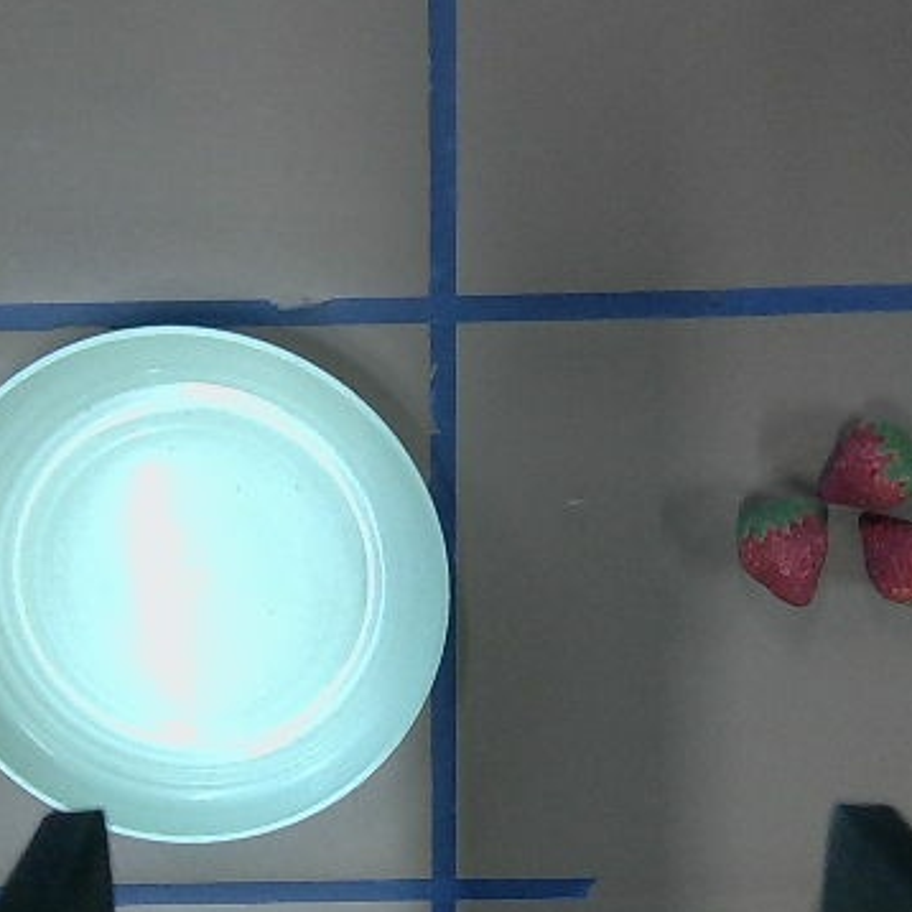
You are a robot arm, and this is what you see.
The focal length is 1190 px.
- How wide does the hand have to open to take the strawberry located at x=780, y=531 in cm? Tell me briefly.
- Approximately 3.0 cm.
